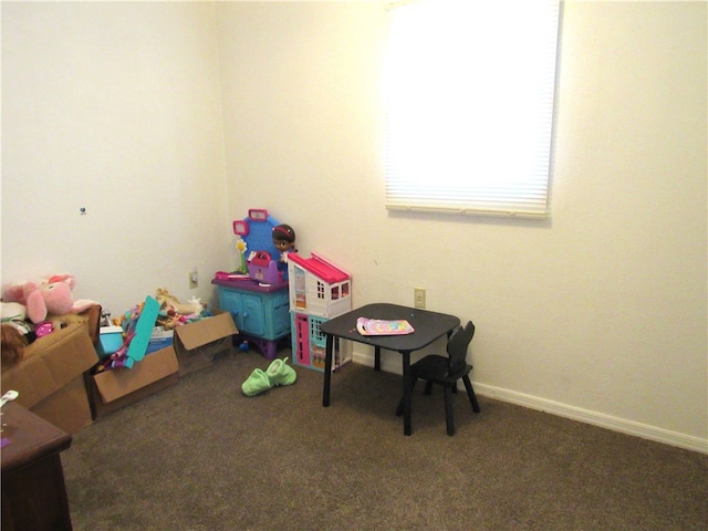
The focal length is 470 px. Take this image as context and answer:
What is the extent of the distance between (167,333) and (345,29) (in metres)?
1.92

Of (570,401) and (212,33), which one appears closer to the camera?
(570,401)

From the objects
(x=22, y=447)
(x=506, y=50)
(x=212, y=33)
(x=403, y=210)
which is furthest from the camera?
(x=212, y=33)

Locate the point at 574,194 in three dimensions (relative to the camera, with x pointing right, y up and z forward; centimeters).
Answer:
(97, 31, 207)

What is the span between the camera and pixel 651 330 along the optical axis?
2.00 m

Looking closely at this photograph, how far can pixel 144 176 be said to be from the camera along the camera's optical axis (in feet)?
9.02

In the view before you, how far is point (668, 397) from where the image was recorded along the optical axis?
6.61 feet

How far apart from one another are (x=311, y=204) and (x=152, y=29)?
1.34 metres

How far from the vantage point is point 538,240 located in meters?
2.19

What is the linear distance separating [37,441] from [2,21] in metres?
1.97

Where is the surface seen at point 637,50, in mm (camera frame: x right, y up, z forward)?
(1123, 851, 1858)

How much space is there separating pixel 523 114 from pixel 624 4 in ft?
1.74

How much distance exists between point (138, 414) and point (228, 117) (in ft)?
6.36

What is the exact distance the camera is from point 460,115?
7.42 ft

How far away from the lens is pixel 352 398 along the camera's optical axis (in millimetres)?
2455

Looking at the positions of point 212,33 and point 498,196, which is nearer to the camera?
point 498,196

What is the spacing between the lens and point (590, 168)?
6.62 ft

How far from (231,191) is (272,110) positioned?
0.67m

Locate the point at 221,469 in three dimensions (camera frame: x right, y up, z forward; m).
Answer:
(-0.54, -0.83, 1.92)

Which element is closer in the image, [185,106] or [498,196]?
[498,196]

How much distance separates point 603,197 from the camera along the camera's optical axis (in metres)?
2.01

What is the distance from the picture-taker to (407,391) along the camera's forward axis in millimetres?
2088

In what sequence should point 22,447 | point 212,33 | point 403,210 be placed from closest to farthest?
point 22,447
point 403,210
point 212,33
